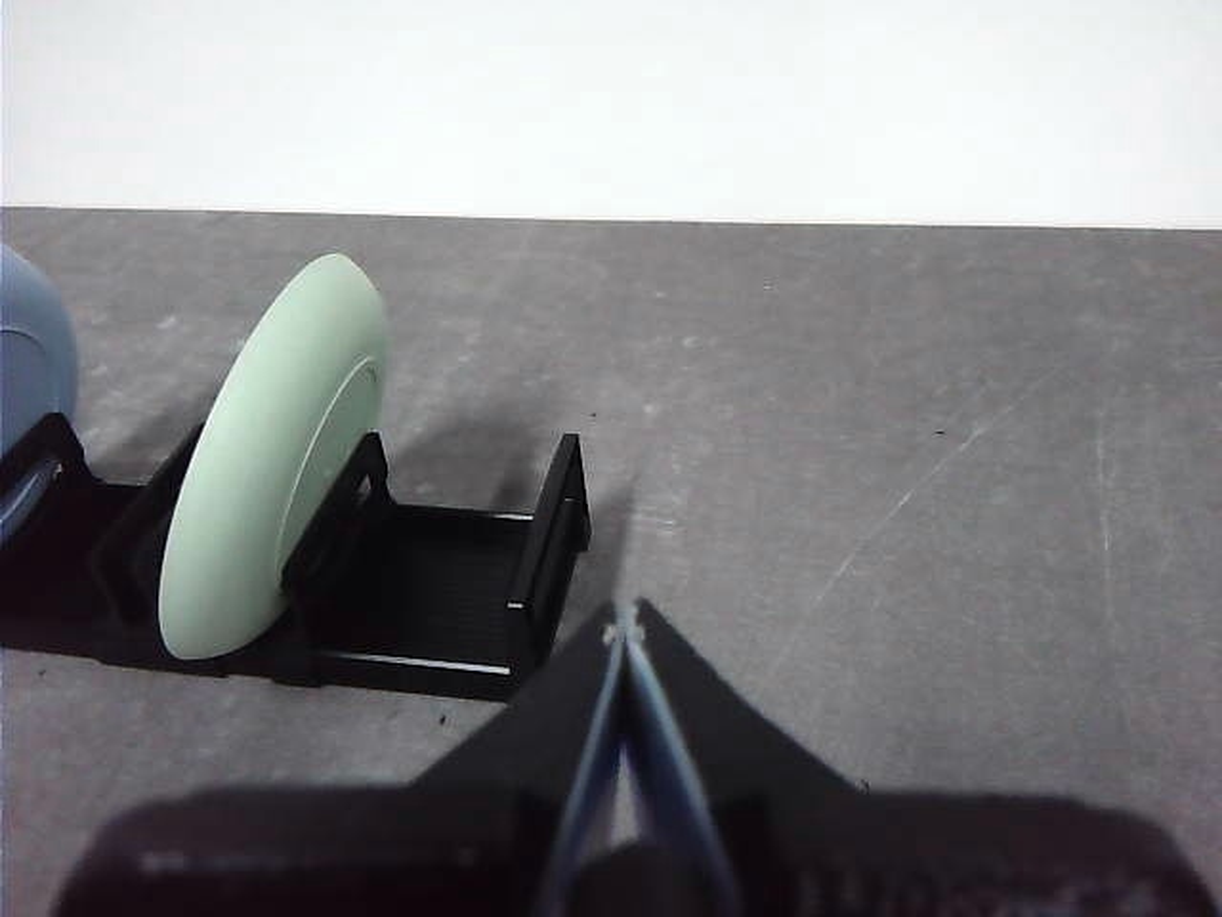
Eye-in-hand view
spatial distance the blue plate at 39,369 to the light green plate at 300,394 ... 235 millimetres
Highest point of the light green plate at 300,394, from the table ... 189 millimetres
